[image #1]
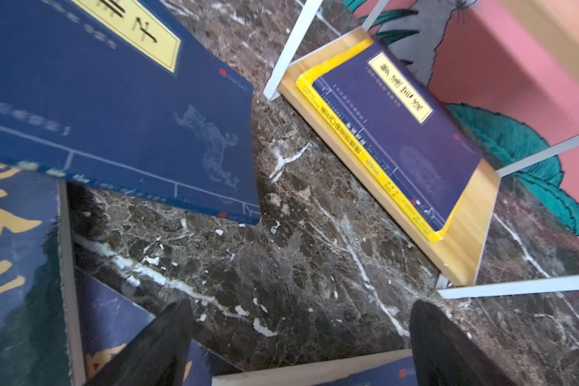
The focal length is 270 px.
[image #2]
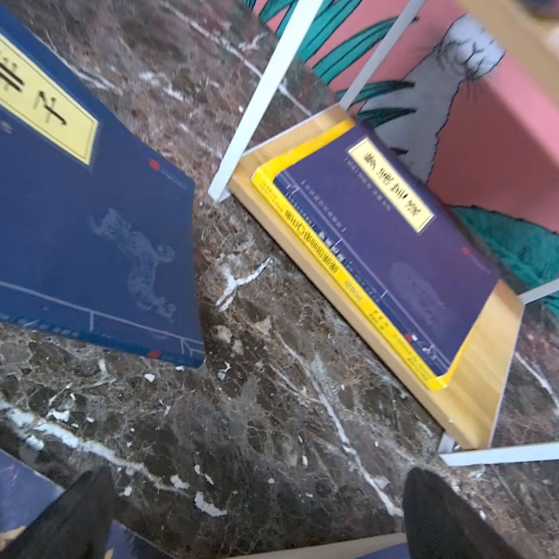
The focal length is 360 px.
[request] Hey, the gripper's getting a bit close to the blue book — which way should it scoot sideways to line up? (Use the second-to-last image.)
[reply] Left.
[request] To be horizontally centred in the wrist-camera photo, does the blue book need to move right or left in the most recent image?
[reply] Right.
